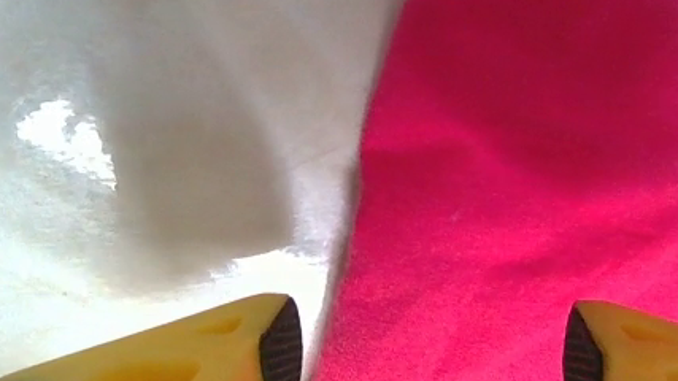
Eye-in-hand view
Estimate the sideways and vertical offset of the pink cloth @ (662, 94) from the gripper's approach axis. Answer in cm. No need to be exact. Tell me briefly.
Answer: You'd move 4 cm to the right and 2 cm up.
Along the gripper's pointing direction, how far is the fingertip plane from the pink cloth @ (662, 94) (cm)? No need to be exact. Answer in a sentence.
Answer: Measured along the approach axis, the fingertips are short of the pink cloth @ (662, 94) by 3 cm.
